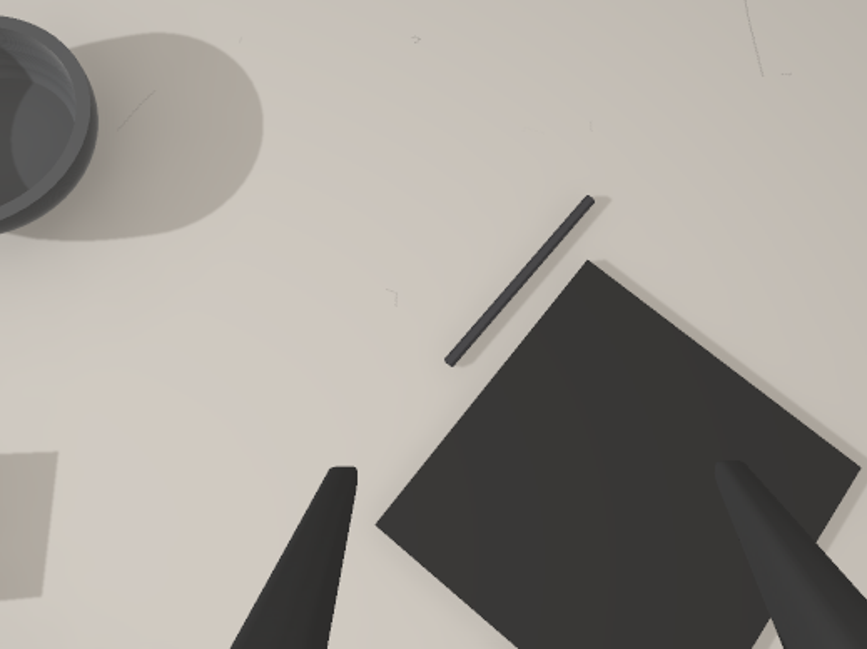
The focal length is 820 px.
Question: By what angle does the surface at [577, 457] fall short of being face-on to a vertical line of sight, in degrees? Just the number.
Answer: 0

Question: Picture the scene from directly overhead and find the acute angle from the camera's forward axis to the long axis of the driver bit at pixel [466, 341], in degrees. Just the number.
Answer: 38

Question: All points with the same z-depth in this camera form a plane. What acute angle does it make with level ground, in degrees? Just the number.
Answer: 14

